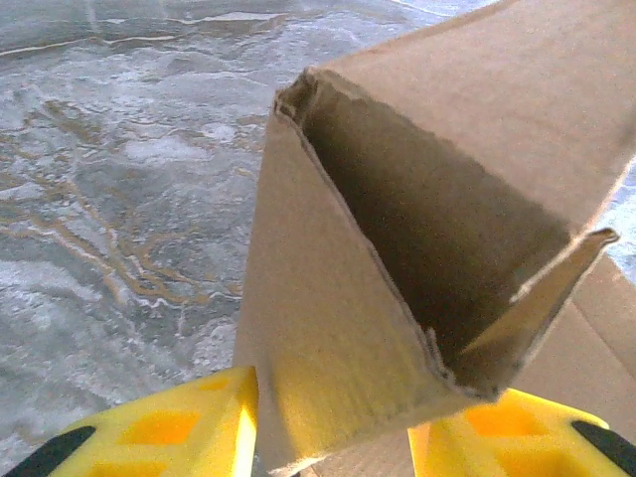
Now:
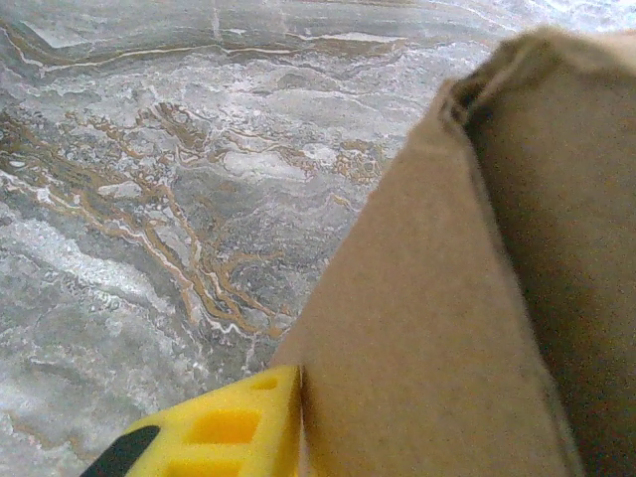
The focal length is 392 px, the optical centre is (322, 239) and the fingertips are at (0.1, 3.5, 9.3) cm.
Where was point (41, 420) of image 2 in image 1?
out of view
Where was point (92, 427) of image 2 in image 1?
[38, 414]
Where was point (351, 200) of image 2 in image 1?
[254, 170]
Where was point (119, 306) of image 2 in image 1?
[43, 301]
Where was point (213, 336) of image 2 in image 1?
[143, 312]
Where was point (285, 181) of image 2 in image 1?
[189, 162]
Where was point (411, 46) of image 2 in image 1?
[292, 20]
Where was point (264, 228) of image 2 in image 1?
[176, 207]
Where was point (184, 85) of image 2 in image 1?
[69, 81]
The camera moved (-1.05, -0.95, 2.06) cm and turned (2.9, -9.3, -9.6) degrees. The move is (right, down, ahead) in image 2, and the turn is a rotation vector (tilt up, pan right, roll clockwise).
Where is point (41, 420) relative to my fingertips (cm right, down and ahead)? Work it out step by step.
In image 1: out of view, so can't triangulate
Depth by eye ≈ 12.9 cm
Right of the camera ≈ -9.4 cm
Down from the camera ≈ 6.1 cm
From the fingertips = (right, down, depth) − fingertips = (-9.4, 6.1, 12.9) − (0.1, 3.5, 9.3) = (-9.5, 2.6, 3.6) cm
Is that point where the fingertips would close? no
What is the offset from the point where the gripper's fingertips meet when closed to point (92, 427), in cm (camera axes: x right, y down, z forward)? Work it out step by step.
In image 1: (38, 414)
Lens distortion: small
Without the rotation = (38, 414) rotated by (-2.9, 9.3, 9.6) degrees = (97, 378)
Disparity in y = 378 − 427 = -49 px
Pixels from centre = 378 − 239 = 139 px
Depth = (focal length × move down − pixels from centre × move ahead) / disparity = (392 × (-0.95) − 139 × 2.06) / (-49) = (-372.4 − 286.34) / (-49) = -658.74 / (-49) = 13.4 cm
Right of the camera ≈ -8.0 cm
Down from the camera ≈ 6.6 cm
From the fingertips = (right, down, depth) − fingertips = (-8.0, 6.6, 13.4) − (0.1, 3.5, 9.3) = (-8.1, 3.1, 4.1) cm
Is that point where the fingertips would close? no
